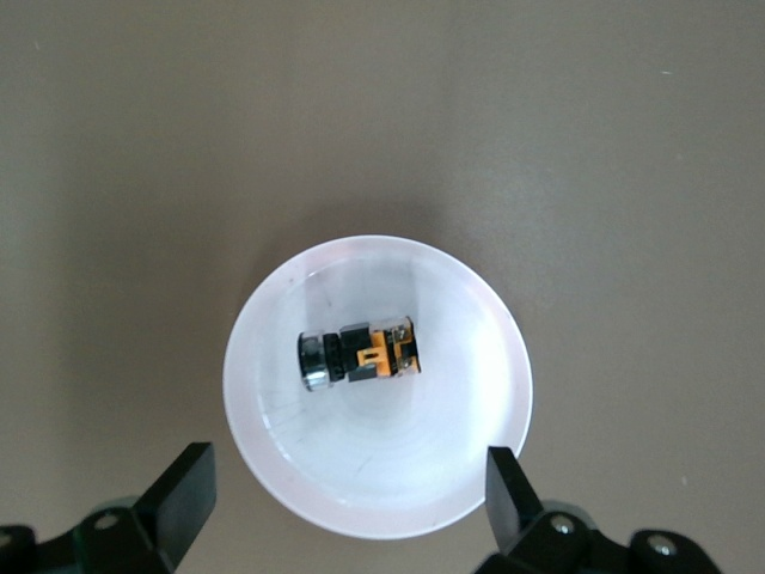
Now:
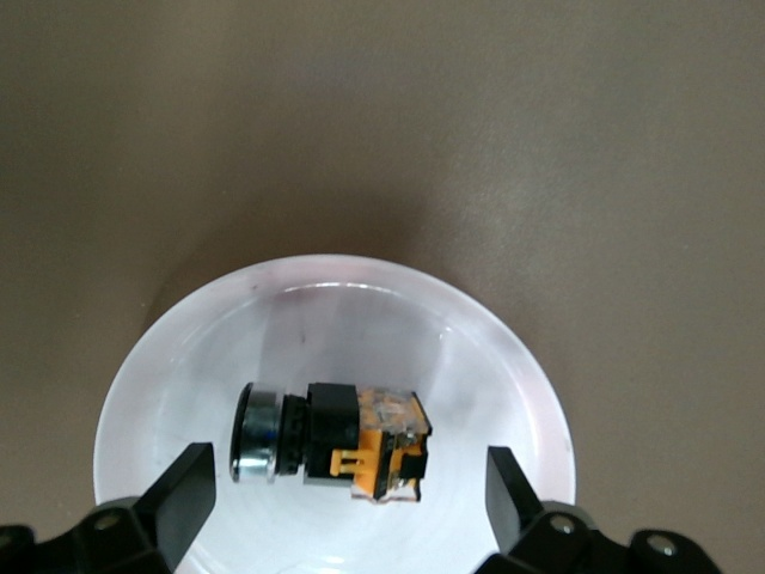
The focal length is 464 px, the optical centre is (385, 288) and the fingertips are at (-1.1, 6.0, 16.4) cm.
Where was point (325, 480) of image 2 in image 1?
[361, 376]
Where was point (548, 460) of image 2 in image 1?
[502, 332]
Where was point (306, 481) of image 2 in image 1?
[349, 377]
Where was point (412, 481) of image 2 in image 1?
[413, 360]
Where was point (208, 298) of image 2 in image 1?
[264, 294]
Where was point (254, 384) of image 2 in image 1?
[304, 333]
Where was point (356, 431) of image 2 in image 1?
[368, 336]
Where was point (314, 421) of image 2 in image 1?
[342, 339]
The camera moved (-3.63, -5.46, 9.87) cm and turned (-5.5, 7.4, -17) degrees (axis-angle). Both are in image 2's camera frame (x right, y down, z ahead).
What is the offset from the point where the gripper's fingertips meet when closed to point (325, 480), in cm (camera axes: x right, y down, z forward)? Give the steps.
In image 1: (361, 376)
Lens distortion: small
Corrected for the turn = (361, 376) rotated by (5.5, -7.4, 17) degrees = (283, 313)
Parallax in y = 313 − 480 = -167 px
Pixels from centre = 313 − 288 = 25 px
Depth = (focal length × move down − pixels from centre × move ahead) / parallax = (464 × (-5.46) − 25 × 9.87) / (-167) = (-2533.44 − 246.75) / (-167) = -2780.19 / (-167) = 16.6 cm
Right of the camera = (x − centre x) × depth / focal length = (325 − 385) × 16.6 / 464 = -2.1 cm
Down from the camera = (y − centre y) × depth / focal length = (480 − 288) × 16.6 / 464 = 6.9 cm
From the fingertips = (right, down, depth) − fingertips = (-2.1, 6.9, 16.6) − (-1.1, 6.0, 16.4) = (-1.0, 0.9, 0.2) cm
Between the fingers? yes
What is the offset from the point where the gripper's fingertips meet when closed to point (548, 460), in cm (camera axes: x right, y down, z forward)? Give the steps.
In image 1: (502, 332)
Lens distortion: small
Corrected for the turn = (502, 332) rotated by (5.5, -7.4, 17) degrees = (429, 310)
Parallax in y = 310 − 460 = -150 px
Pixels from centre = 310 − 288 = 22 px
Depth = (focal length × move down − pixels from centre × move ahead) / parallax = (464 × (-5.46) − 22 × 9.87) / (-150) = (-2533.44 − 217.14) / (-150) = -2750.58 / (-150) = 18.3 cm
Right of the camera = (x − centre x) × depth / focal length = (548 − 385) × 18.3 / 464 = 6.4 cm
Down from the camera = (y − centre y) × depth / focal length = (460 − 288) × 18.3 / 464 = 6.8 cm
From the fingertips = (right, down, depth) − fingertips = (6.4, 6.8, 18.3) − (-1.1, 6.0, 16.4) = (7.5, 0.8, 1.9) cm
Between the fingers? no
